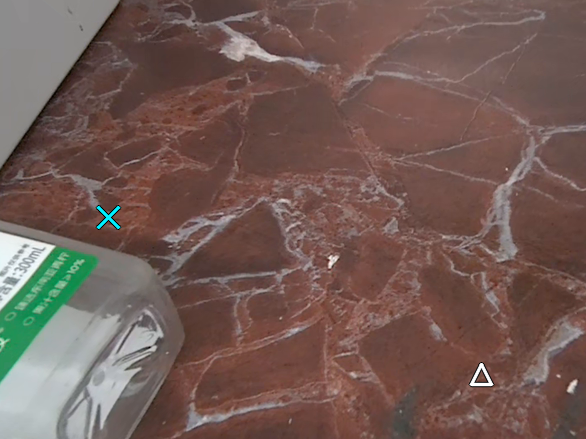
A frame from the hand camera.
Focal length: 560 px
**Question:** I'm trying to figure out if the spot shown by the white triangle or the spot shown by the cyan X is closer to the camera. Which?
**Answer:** the spot shown by the white triangle

